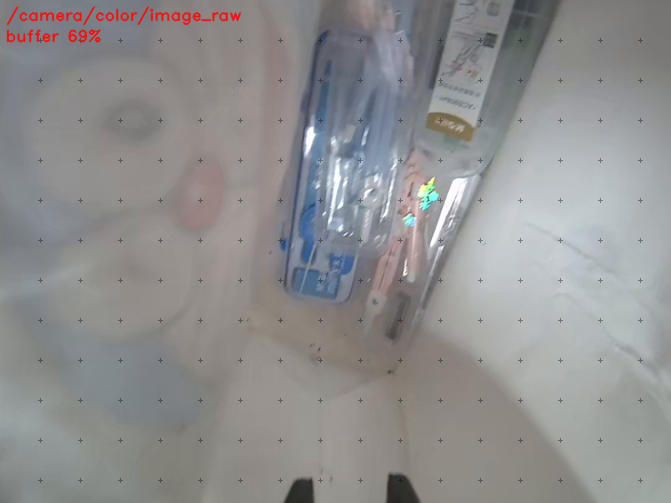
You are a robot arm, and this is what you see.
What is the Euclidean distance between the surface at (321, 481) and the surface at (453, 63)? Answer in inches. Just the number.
7.4

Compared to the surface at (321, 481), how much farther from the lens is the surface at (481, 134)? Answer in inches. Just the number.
2.0

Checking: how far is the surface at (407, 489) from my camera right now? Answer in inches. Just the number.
3.5

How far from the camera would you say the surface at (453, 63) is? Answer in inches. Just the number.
8.1

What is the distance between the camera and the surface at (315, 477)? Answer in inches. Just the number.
6.2

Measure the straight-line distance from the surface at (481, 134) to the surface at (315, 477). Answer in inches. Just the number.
6.5

